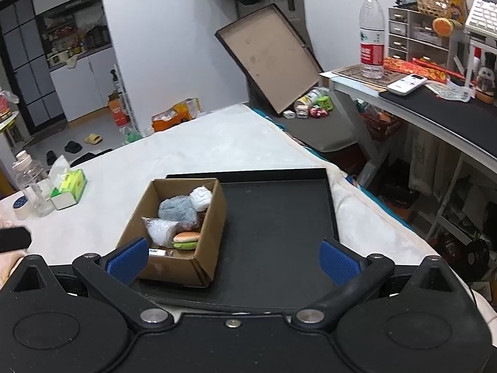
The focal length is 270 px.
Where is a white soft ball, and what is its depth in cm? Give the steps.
Position in the image: (201, 197)
Edges: (192, 207), (209, 190)
Apparent size = √((209 − 192)² + (207 − 190)²) = 24 px
Real size ≈ 4.8 cm
Depth = focal length × real size ÷ apparent size = 270 × 4.8 ÷ 24 = 54.0 cm
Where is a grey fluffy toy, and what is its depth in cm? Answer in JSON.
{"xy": [177, 208], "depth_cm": 52.0}
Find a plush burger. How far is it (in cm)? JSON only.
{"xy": [185, 240], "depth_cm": 49.2}
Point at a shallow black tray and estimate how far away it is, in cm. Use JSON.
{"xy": [278, 225], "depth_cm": 55.1}
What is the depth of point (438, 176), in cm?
65.5
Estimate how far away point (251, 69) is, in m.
0.99
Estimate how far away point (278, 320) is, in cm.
5.6
